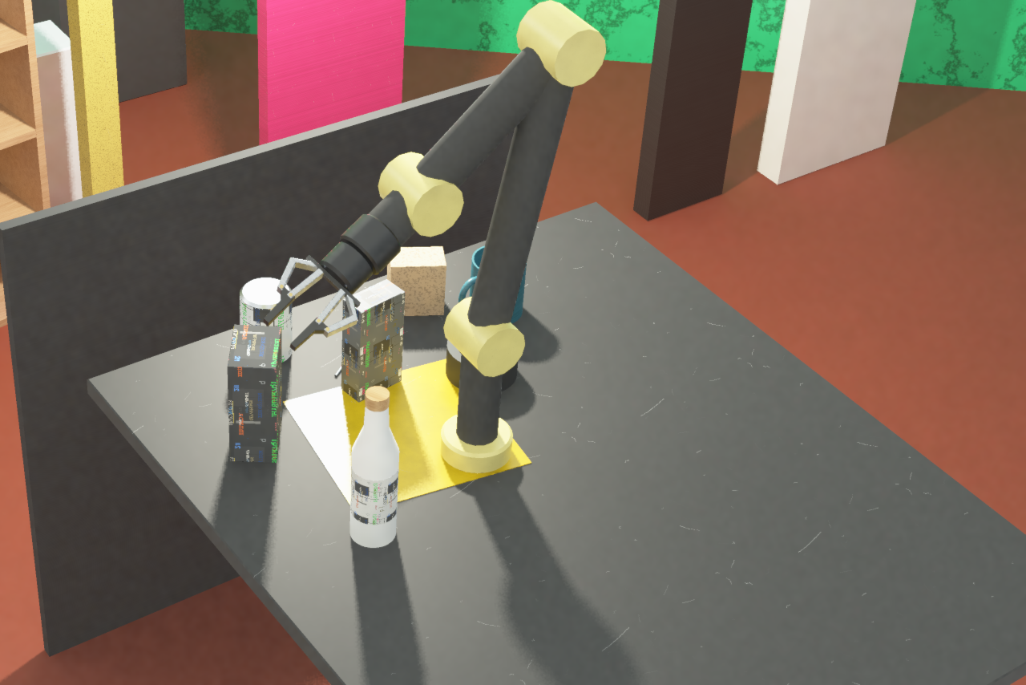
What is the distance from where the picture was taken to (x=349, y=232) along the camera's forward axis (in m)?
2.331

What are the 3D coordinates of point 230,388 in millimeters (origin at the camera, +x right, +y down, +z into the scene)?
(-370, 60, 2507)

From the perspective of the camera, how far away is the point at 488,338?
2457mm

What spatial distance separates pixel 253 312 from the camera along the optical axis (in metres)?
2.691

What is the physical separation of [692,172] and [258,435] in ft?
7.150

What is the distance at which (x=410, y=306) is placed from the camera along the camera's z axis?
2861mm

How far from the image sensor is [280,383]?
8.474 ft

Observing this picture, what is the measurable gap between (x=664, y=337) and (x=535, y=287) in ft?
0.730

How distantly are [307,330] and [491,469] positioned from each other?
1.345 feet

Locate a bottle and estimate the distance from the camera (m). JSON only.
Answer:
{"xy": [374, 475], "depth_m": 2.393}

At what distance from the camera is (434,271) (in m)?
2.828

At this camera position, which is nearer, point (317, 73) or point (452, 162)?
point (452, 162)

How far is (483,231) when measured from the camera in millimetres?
3393

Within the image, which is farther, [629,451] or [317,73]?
[317,73]

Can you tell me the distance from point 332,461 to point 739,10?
82.27 inches

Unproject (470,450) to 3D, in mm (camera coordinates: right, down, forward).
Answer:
(-58, 145, 2579)

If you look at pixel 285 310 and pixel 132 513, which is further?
pixel 132 513

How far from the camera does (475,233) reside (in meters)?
3.383
